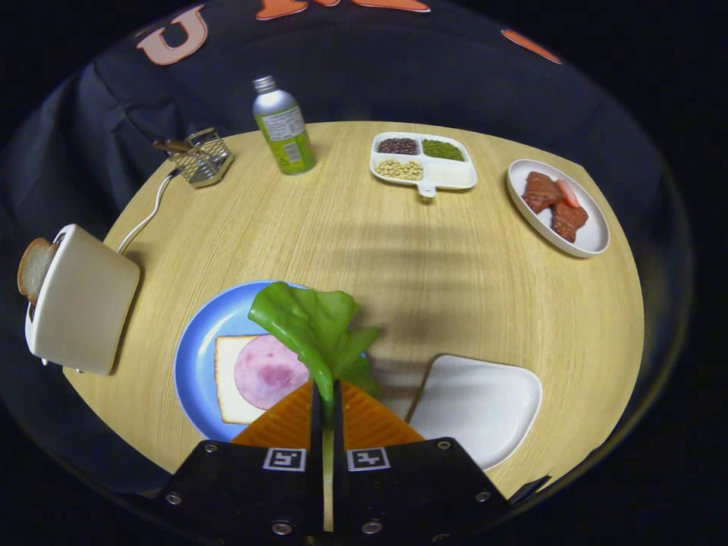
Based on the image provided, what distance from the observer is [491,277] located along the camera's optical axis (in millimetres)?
260

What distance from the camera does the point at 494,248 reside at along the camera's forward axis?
278 mm

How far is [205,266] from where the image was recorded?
0.966 feet

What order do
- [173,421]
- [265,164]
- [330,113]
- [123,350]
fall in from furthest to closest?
1. [330,113]
2. [265,164]
3. [123,350]
4. [173,421]

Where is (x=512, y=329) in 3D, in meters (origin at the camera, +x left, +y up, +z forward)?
(-0.163, -0.066, 0.228)

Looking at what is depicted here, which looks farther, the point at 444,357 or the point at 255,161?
the point at 255,161

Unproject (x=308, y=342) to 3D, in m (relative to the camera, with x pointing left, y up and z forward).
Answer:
(0.032, -0.046, 0.136)

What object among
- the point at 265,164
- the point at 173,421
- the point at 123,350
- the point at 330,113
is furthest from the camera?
the point at 330,113

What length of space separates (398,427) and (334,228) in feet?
0.870

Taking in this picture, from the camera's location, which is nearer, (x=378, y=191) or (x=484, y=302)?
(x=484, y=302)

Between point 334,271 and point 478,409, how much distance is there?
0.751 feet

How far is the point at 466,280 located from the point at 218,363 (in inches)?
10.99

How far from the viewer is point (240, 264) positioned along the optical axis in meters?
0.291

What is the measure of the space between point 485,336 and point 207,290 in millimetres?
336

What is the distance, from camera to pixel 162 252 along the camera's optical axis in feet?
1.044

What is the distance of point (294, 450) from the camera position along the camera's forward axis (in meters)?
0.061

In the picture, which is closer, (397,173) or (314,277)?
(314,277)

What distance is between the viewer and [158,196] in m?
0.394

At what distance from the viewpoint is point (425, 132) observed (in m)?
0.435

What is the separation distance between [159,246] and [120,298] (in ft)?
0.441

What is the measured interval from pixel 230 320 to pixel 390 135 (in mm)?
440

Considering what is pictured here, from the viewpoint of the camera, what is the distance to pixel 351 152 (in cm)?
39.5

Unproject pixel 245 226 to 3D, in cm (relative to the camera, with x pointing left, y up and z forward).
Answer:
(16.8, 7.9, 32.2)
